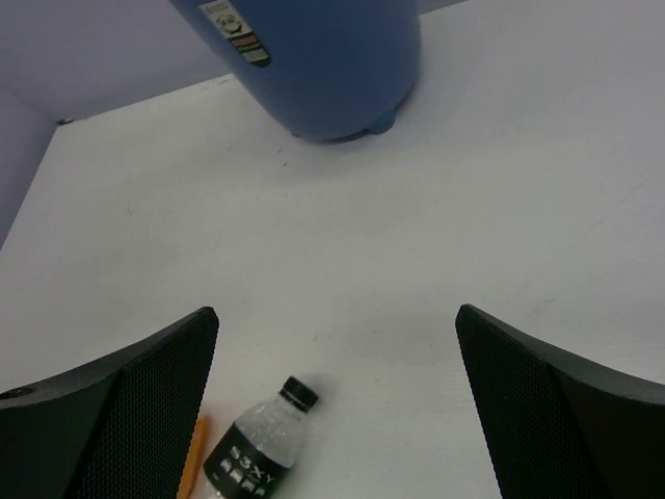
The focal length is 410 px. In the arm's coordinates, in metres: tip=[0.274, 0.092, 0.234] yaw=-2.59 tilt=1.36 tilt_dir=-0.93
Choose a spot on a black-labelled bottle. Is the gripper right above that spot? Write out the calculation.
Black-labelled bottle: at (255, 457)
Going straight down, the gripper lands at: (450, 391)
Offset right in the picture ≈ -0.148 m
Offset up in the picture ≈ -0.048 m
Picture right, in the arm's axes = (cos(yaw), sin(yaw)) = (cos(-2.59), sin(-2.59)) = (-0.852, -0.524)
Picture up, in the arm's axes = (-sin(yaw), cos(yaw)) = (0.524, -0.852)
Move = offset right × picture right + offset up × picture up = -0.148 × (-0.852, -0.524) + (-0.048) × (0.524, -0.852) = (0.101, 0.118) m
Target = tip + move = (0.274, 0.092) + (0.101, 0.118) = (0.375, 0.210) m
Distance to move = √(0.101² + 0.118²) = 0.155 m
Lined up (within 0.02 m)? 0.155 ≥ 0.02, so no
